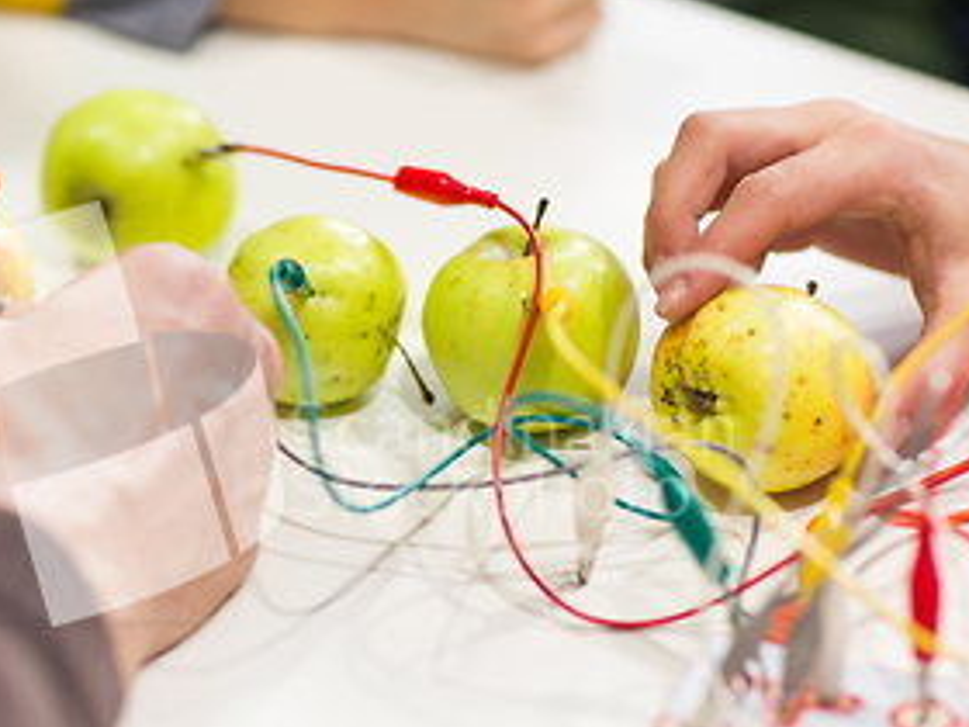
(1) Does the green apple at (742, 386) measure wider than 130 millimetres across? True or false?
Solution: false
